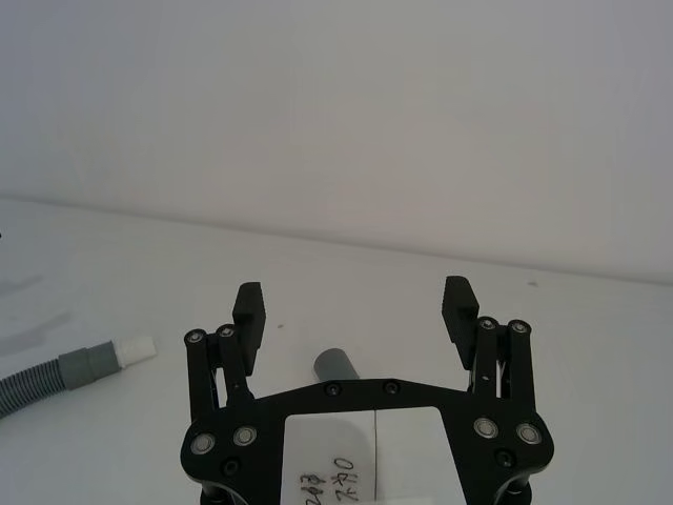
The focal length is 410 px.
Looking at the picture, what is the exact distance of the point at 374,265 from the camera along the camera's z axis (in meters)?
0.449

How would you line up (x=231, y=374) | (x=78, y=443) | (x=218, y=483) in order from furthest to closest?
(x=78, y=443) > (x=231, y=374) > (x=218, y=483)

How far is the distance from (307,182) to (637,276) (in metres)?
0.377

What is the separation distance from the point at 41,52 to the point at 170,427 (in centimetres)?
41.6

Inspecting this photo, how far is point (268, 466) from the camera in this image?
0.101m

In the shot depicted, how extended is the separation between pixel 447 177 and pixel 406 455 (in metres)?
0.362

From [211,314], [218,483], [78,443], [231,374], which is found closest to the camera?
[218,483]

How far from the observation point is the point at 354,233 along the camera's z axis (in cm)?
48.4

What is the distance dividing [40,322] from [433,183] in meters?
0.391

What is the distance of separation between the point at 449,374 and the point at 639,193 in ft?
0.884

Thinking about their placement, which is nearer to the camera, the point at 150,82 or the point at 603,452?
the point at 603,452

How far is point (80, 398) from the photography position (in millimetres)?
296

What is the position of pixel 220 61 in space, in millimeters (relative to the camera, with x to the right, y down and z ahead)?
(-117, -189, 407)

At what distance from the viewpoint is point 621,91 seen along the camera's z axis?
1.170ft

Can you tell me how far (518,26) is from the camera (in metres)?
0.343

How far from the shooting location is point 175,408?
11.49 inches

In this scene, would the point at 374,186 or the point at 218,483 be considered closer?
the point at 218,483

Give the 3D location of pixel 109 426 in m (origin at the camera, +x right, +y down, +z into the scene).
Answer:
(-0.155, 0.118, 0.278)

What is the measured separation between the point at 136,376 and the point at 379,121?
31.2cm

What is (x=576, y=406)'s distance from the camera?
1.014ft

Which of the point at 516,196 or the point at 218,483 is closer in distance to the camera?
the point at 218,483

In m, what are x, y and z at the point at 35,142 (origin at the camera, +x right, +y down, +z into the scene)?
(-0.367, -0.133, 0.495)

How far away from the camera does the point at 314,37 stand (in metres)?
0.377
